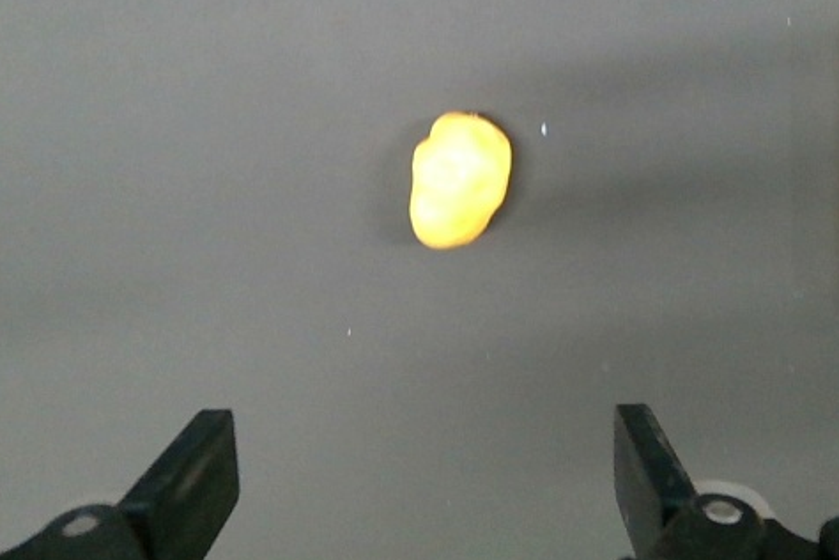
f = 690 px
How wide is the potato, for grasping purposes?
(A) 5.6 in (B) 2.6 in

(B)

